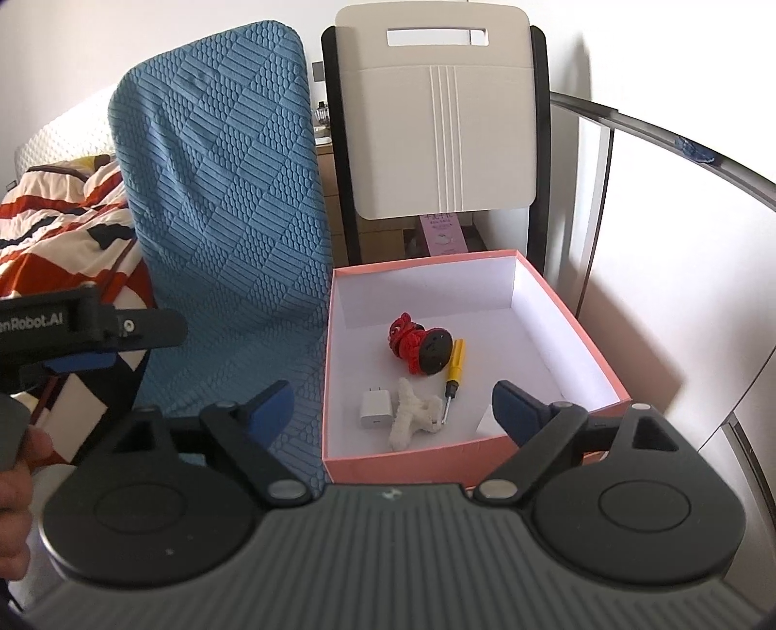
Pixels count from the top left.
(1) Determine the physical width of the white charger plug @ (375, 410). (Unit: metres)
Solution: 0.043
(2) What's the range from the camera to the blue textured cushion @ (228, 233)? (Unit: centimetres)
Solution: 53.9
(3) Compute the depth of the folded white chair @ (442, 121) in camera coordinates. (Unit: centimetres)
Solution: 46.7
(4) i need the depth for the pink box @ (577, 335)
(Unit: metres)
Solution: 0.432
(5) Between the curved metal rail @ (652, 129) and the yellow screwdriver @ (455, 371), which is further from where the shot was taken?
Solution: yellow screwdriver
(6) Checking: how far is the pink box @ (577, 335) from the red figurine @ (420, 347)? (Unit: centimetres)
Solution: 22.1
